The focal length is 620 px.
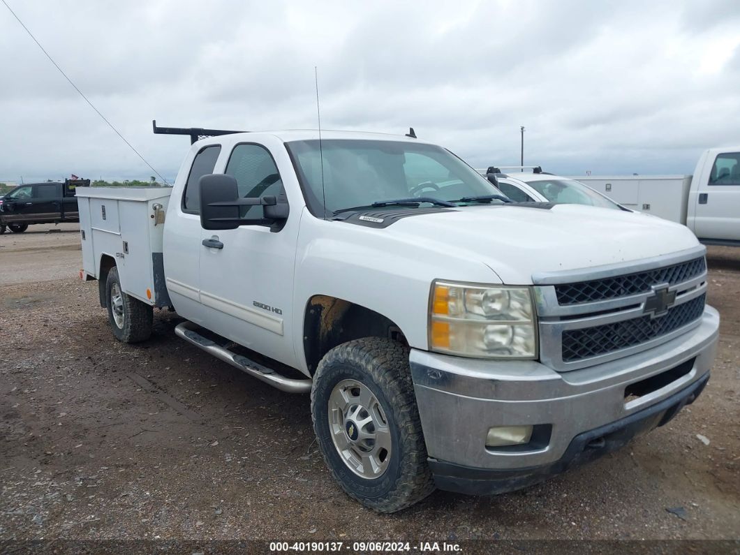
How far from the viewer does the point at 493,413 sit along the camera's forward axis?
2.51 meters

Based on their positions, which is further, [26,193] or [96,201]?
[26,193]

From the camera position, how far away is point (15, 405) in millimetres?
4742

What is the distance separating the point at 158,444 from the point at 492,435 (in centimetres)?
240

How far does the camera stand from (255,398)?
15.8 ft

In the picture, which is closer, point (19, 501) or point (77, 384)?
point (19, 501)

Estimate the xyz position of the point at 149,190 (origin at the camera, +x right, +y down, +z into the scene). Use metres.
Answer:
(-1.88, -0.74, 5.30)

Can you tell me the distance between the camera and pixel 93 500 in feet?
10.9

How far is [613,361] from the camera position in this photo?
9.00 feet

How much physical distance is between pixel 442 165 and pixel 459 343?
7.26 feet

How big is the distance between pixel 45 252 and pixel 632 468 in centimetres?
1583

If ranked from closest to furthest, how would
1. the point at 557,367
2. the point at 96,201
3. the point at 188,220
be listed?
the point at 557,367 → the point at 188,220 → the point at 96,201

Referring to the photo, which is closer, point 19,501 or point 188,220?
point 19,501

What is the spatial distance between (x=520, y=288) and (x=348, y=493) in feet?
4.81

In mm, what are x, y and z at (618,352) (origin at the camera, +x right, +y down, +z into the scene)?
(1093, 328, 2734)

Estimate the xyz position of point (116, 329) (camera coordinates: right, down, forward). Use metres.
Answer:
(-2.62, 0.53, 6.42)

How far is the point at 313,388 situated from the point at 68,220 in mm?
22350

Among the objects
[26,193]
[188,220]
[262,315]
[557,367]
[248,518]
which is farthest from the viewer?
[26,193]

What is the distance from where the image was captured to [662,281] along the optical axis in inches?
115

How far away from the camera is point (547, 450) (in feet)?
8.46

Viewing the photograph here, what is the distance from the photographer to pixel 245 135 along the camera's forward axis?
4453mm

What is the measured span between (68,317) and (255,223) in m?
5.11

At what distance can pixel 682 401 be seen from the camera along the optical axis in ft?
10.0
